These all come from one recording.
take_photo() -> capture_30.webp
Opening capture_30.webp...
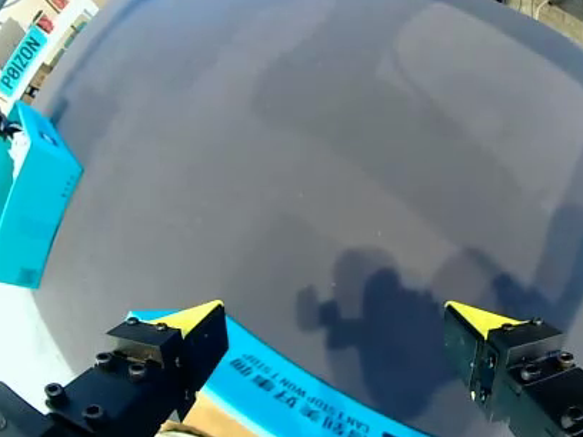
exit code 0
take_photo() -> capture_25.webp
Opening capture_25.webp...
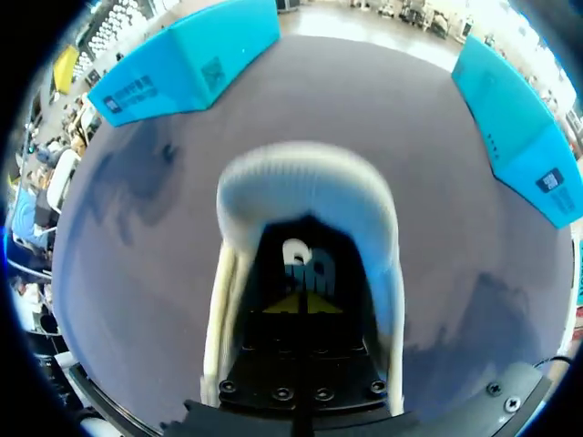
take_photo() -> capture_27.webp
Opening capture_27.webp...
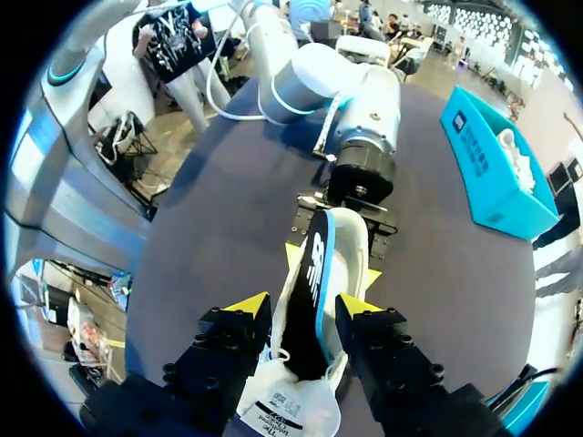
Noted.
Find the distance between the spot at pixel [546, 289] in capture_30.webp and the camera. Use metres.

0.242 m

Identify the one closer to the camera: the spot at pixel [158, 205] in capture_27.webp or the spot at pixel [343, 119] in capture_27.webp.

the spot at pixel [343, 119] in capture_27.webp

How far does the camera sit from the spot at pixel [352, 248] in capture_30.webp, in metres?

0.321 m

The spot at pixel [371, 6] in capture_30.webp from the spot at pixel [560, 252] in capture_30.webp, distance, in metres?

0.460 m

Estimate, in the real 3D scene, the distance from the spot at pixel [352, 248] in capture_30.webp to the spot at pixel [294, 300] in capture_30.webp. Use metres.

0.086 m

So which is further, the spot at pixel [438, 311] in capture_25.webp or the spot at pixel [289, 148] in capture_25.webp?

the spot at pixel [289, 148] in capture_25.webp

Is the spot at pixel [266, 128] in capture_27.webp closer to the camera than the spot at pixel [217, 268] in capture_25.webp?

nope

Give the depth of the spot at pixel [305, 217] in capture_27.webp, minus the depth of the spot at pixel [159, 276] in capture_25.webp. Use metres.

0.091 m

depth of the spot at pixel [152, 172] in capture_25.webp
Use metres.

0.183 m

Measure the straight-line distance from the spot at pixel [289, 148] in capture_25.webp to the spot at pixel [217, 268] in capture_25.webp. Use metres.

0.130 m

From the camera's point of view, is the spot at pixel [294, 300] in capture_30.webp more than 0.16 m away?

yep

